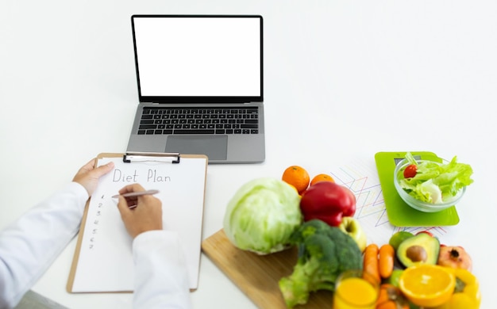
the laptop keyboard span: 27 cm.
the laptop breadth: 29 cm.
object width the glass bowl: 13 cm.
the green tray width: 15 cm.
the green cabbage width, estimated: 15 cm.
